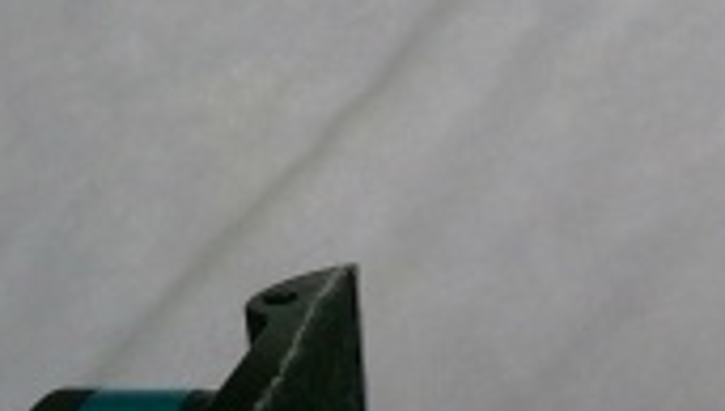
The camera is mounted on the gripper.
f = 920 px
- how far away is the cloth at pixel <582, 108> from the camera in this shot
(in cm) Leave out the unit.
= 20.7
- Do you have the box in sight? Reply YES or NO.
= NO
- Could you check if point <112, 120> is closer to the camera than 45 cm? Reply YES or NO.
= YES
